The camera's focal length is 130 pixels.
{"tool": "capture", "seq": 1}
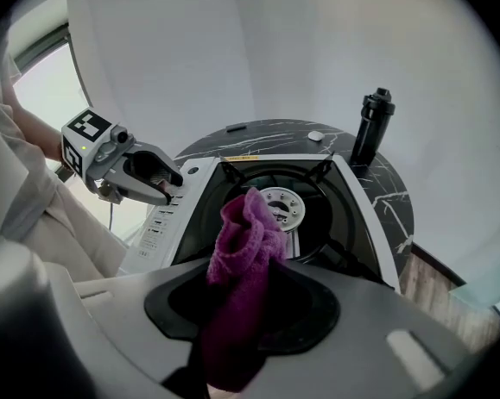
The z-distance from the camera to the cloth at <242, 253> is 7.5 cm.
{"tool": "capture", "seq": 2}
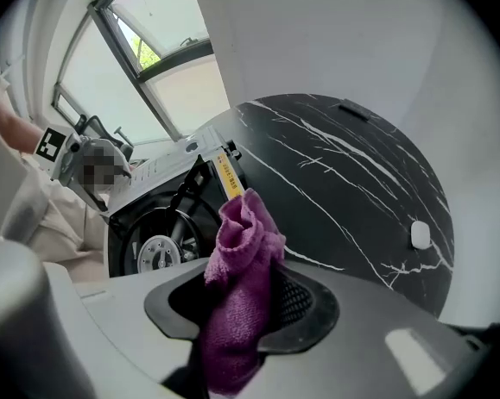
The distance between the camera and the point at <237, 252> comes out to 7.4 cm.
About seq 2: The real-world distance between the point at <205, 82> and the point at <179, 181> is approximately 115.4 cm.
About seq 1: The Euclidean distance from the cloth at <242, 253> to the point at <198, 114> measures 88.9 cm.
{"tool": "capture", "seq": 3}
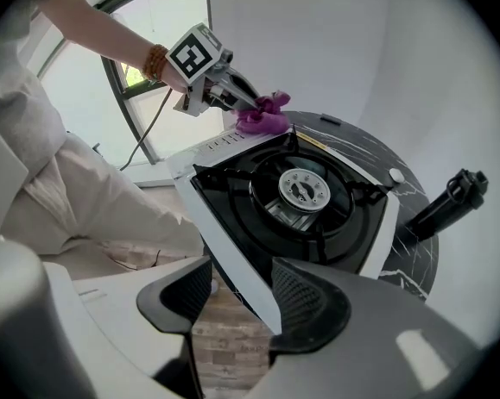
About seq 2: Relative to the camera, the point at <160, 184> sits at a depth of 16.5 cm.
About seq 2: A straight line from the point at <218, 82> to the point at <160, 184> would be 110.2 cm long.
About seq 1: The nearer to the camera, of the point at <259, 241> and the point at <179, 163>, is the point at <259, 241>.
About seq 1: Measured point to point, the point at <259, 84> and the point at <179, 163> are 90.3 cm apart.
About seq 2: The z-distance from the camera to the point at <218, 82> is 79.0 cm.
